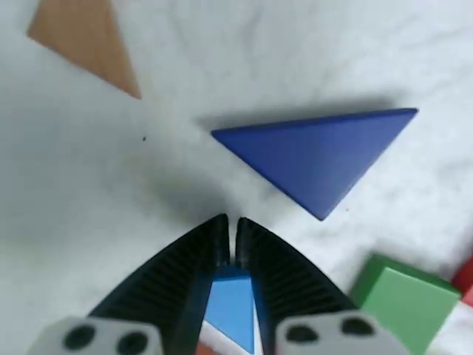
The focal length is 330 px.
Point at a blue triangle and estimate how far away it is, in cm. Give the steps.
Location: (318, 152)
Edge pixels: (314, 117), (324, 219)
Apparent size = √((324 − 314)² + (219 − 117)²) = 102 px
Physical size ≈ 3.6 cm
Distance from the camera = focal length × physical size ÷ apparent size = 330 × 3.6 ÷ 102 = 11.6 cm
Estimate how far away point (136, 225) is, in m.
0.119
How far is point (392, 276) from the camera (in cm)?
12.5
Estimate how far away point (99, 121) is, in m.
0.108
